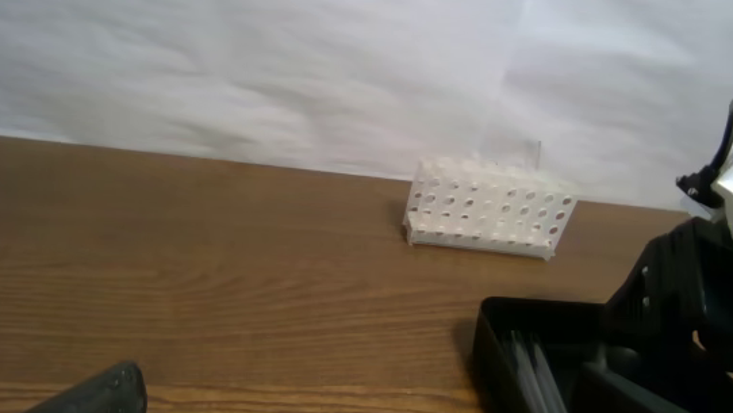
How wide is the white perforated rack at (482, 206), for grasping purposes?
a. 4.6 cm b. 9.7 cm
b
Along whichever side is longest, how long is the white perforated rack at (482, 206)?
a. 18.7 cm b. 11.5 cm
a
